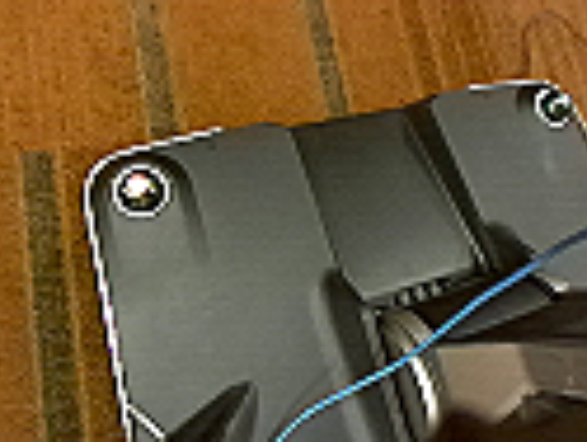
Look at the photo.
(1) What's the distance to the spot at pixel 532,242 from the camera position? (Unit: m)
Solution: 0.501
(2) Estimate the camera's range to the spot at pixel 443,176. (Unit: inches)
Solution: 21.0
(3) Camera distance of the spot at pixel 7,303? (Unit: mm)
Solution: 651
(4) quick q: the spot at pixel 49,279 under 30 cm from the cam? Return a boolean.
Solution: false
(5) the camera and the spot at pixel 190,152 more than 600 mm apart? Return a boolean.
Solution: false
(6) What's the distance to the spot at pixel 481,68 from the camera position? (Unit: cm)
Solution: 92.0
